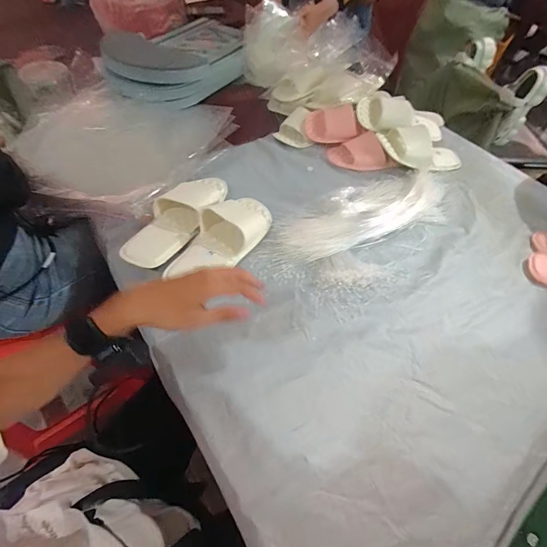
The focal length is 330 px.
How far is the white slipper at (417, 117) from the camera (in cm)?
86.0
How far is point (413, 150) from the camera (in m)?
0.782
